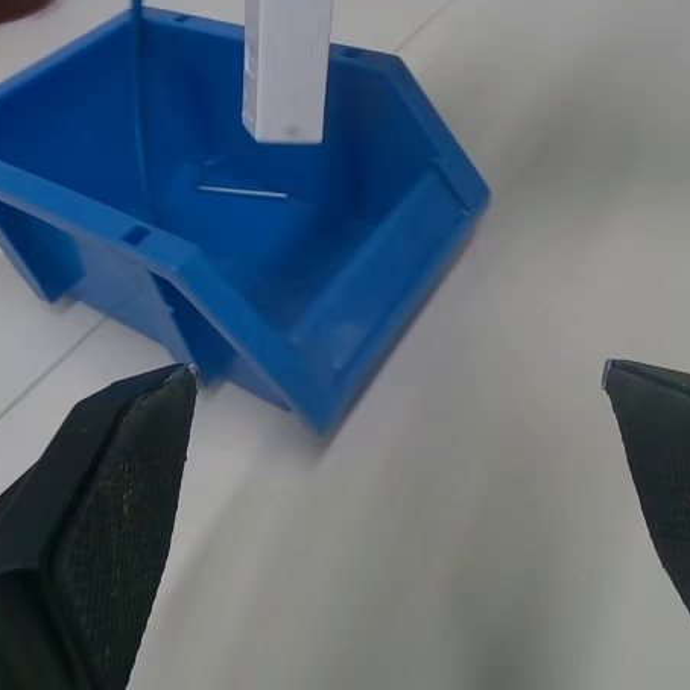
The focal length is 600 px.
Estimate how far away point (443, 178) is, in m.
0.228
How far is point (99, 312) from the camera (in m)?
0.266
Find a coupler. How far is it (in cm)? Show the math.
Position in the image: (286, 53)
Opposite edges: (245, 51), (328, 53)
Apparent size = sqrt((328 - 245)^2 + (53 - 51)^2) = 83 px
Real size: about 2.6 cm
Distance = focal length * real size / apparent size = 600 * 2.6 / 83 = 18.8 cm
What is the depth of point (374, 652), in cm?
16.8
